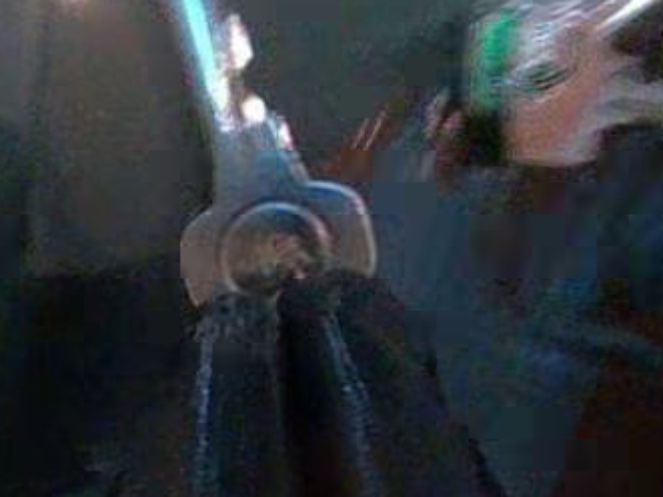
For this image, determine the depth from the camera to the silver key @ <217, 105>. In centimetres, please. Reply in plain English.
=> Measured from the camera, the silver key @ <217, 105> is 11.9 cm away.
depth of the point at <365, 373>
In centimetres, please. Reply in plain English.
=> Measured from the camera, the point at <365, 373> is 7.2 cm away.
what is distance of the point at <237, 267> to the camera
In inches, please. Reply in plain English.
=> Measured from the camera, the point at <237, 267> is 4.1 in away.
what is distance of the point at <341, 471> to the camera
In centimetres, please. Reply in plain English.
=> From the lens, the point at <341, 471> is about 6.4 cm away.
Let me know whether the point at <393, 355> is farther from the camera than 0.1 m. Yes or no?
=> no
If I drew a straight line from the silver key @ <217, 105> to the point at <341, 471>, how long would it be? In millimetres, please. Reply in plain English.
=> The silver key @ <217, 105> and the point at <341, 471> sit about 69 mm from each other.
